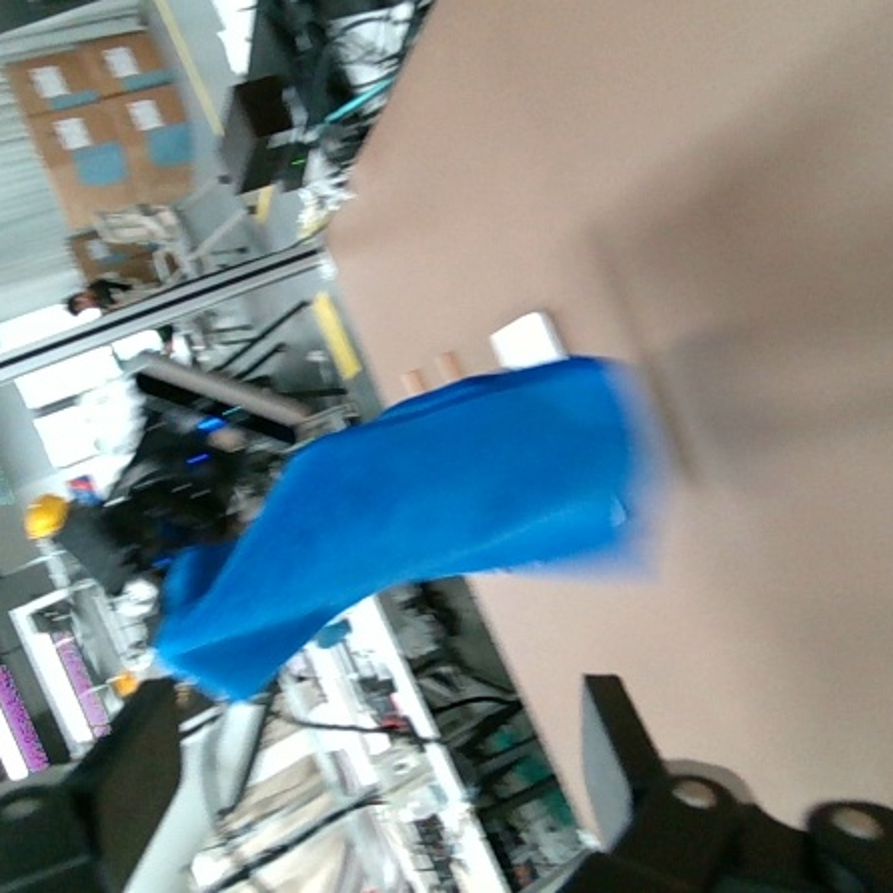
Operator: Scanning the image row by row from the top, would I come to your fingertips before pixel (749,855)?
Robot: yes
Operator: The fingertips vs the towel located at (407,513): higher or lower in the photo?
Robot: lower
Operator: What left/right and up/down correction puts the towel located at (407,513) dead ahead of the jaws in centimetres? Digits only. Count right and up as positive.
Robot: (+0.3, +0.9)
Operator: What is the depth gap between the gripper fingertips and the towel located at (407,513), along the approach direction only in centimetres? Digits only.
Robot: 12.8
